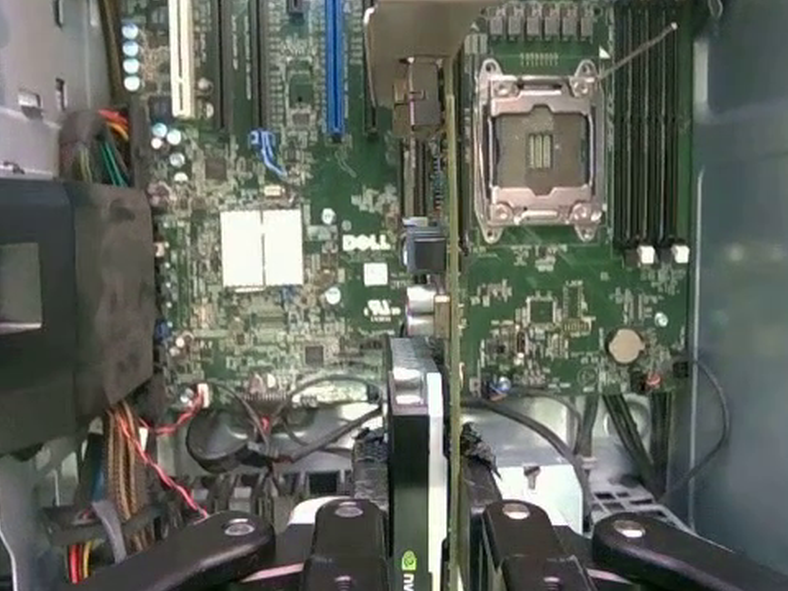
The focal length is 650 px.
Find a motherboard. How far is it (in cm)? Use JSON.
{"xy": [286, 186], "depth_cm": 36.2}
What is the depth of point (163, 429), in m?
0.336
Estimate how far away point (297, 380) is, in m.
0.371
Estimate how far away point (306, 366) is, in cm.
37.0
